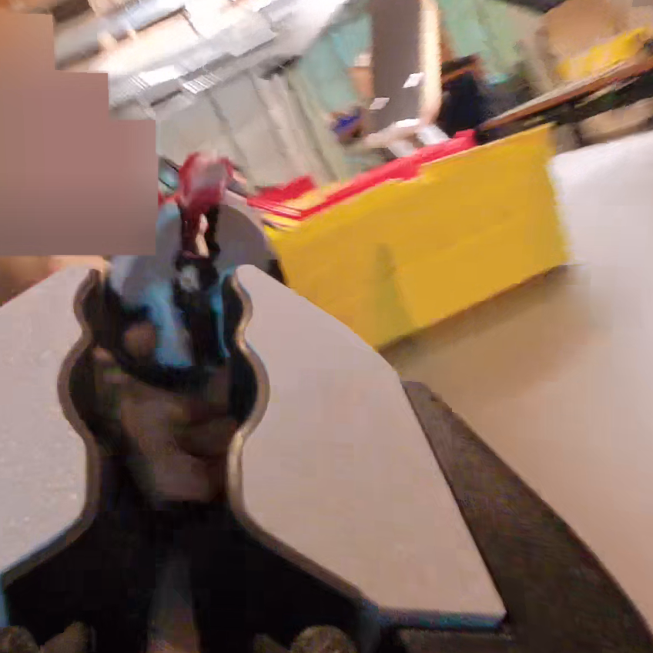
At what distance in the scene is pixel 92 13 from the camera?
13.758 ft

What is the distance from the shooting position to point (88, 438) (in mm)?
80

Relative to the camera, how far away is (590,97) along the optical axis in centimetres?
286.8

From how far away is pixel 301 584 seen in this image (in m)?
0.07

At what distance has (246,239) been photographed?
0.23 meters

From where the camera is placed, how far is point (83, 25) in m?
4.21

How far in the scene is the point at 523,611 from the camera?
0.235ft
